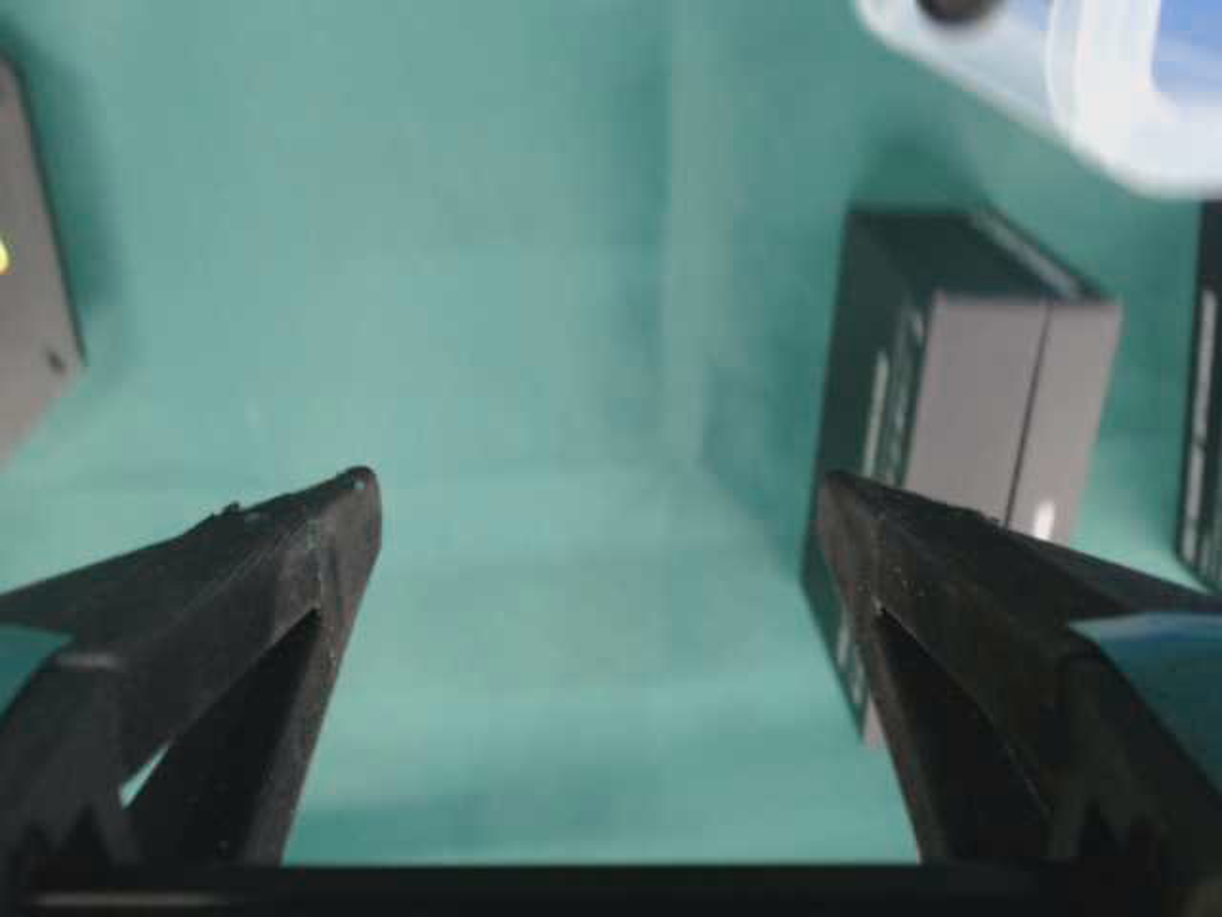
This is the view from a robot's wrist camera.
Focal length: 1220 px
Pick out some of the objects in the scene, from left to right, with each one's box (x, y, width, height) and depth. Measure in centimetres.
1. gray box: [804, 210, 317, 531], 32.6 cm
2. clear blue plastic container: [857, 0, 365, 197], 22.0 cm

